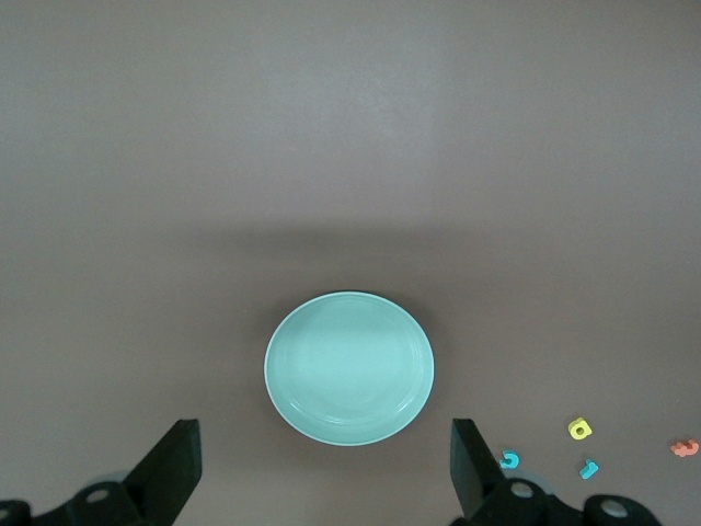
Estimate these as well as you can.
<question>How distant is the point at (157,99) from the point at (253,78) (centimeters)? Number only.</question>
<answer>10</answer>
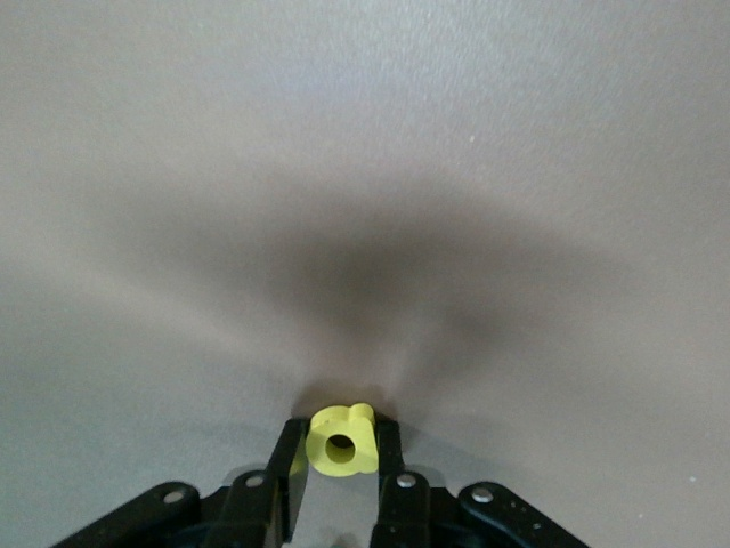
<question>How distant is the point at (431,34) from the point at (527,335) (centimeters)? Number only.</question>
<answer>9</answer>
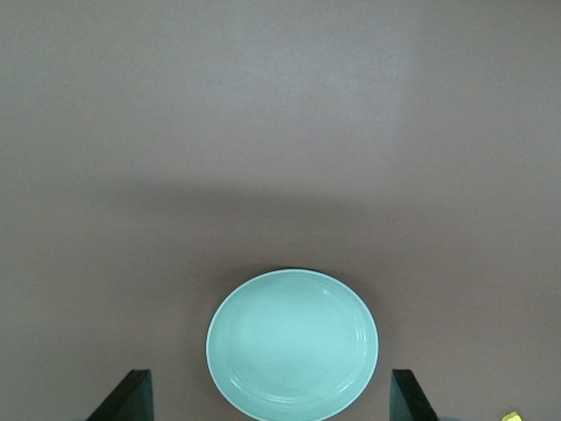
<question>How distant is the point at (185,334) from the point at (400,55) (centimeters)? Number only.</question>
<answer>40</answer>
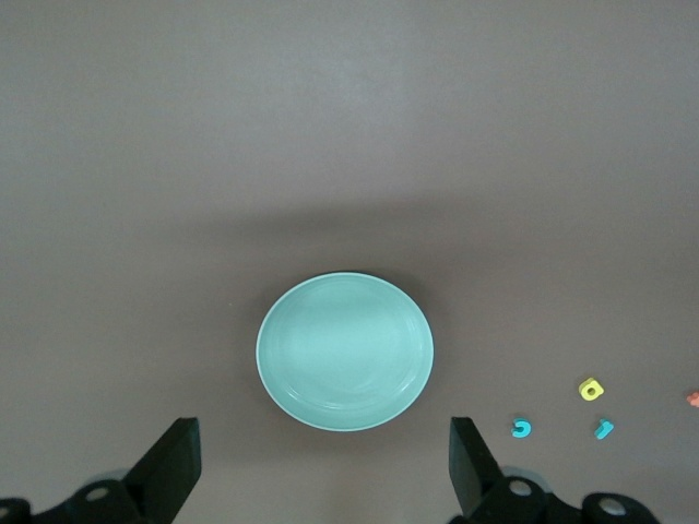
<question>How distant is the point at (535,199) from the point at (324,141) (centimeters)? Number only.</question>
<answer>23</answer>
